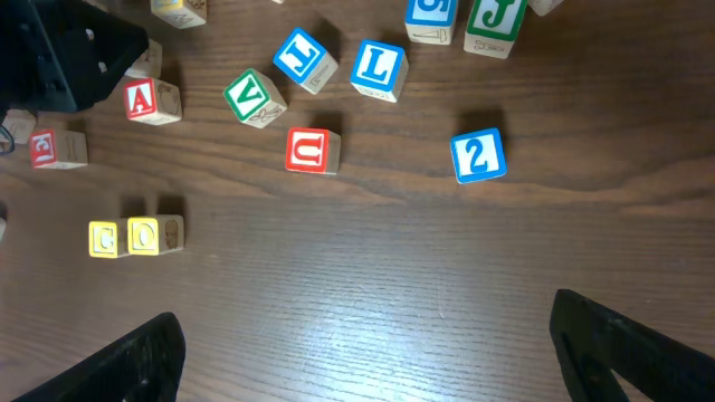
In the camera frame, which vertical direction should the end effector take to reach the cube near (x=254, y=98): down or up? up
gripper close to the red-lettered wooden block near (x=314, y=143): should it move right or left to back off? right
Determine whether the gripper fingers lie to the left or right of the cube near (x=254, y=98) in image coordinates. right
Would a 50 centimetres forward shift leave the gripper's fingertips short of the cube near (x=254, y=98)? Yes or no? no
